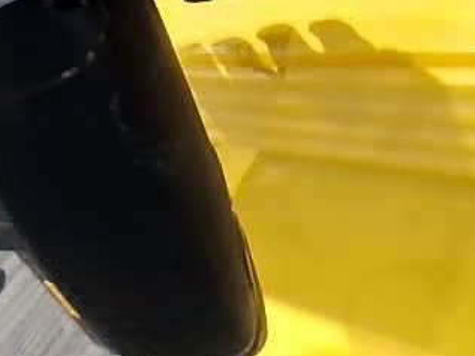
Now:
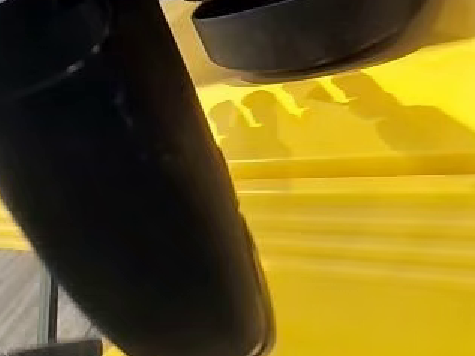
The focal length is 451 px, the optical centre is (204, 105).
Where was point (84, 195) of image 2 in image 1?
on the gripper
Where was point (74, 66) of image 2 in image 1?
on the gripper
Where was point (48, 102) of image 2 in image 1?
on the gripper
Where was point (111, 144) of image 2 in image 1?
on the gripper
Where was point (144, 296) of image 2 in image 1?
on the gripper
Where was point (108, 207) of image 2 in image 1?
on the gripper
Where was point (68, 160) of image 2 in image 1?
on the gripper
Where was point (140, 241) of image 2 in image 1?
on the gripper
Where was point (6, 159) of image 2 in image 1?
on the gripper
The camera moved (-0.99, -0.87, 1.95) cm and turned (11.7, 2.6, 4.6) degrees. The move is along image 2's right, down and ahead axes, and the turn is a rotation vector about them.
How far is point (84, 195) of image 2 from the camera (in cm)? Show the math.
Same point in image 1: it moves with the camera, so can't triangulate
Depth ≈ 6.0 cm
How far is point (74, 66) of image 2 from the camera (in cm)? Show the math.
Same point in image 1: it moves with the camera, so can't triangulate
Depth ≈ 5.4 cm
